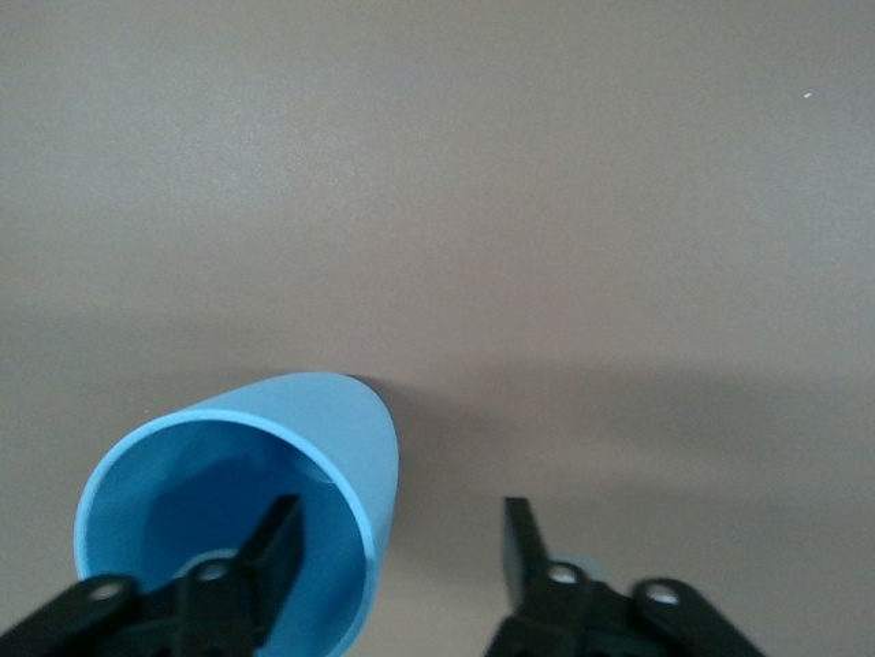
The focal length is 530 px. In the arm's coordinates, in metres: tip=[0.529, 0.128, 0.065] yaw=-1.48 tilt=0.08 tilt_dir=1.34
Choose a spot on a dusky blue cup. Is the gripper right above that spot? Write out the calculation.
Dusky blue cup: at (183, 489)
Going straight down, the gripper lands at: (406, 523)
Offset right in the picture ≈ -0.074 m
Offset up in the picture ≈ 0.008 m
Picture right, in the arm's axes = (cos(yaw), sin(yaw)) = (cos(-1.48), sin(-1.48)) = (0.091, -0.996)
Picture up, in the arm's axes = (-sin(yaw), cos(yaw)) = (0.996, 0.091)
Move = offset right × picture right + offset up × picture up = -0.074 × (0.091, -0.996) + 0.008 × (0.996, 0.091) = (0.001, 0.074) m
Target = tip + move = (0.529, 0.128) + (0.001, 0.074) = (0.530, 0.202) m
Length of the move = √(0.001² + 0.074²) = 0.074 m
Lined up (within 0.02 m)? 0.074 ≥ 0.02, so no
